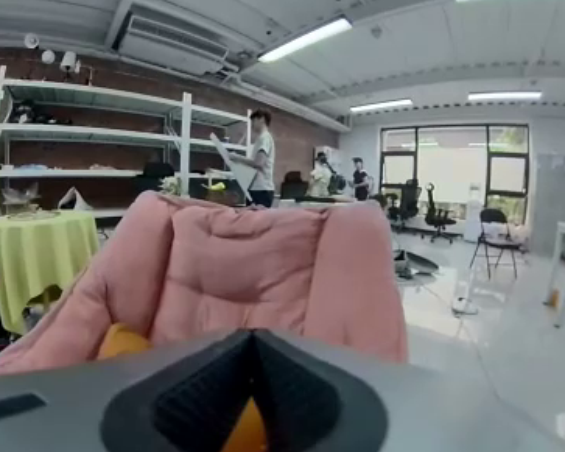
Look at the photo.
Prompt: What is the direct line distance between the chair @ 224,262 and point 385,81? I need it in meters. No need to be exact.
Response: 4.37 meters

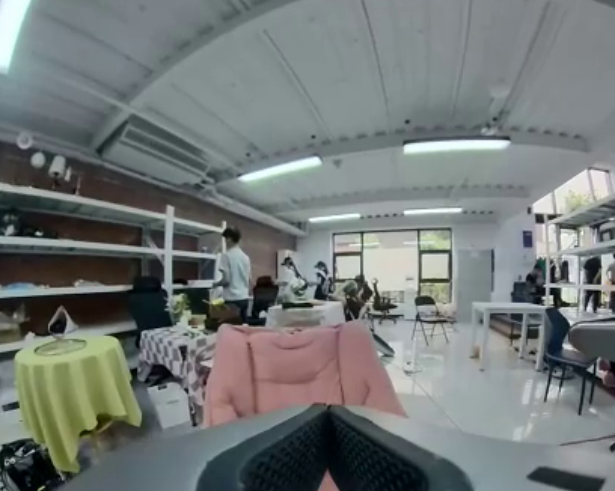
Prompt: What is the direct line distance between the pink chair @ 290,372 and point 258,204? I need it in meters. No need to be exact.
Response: 4.84 meters

